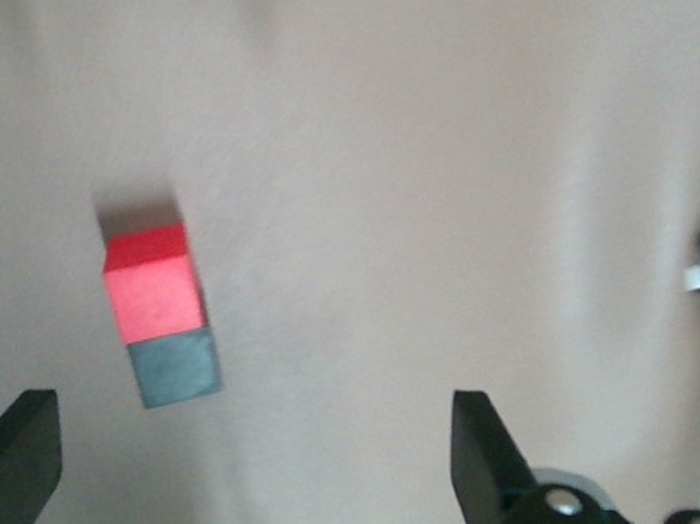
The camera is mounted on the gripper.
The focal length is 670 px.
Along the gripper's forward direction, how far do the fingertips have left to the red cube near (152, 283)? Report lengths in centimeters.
Roughly 9.2 centimeters.

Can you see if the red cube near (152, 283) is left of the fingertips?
Yes.

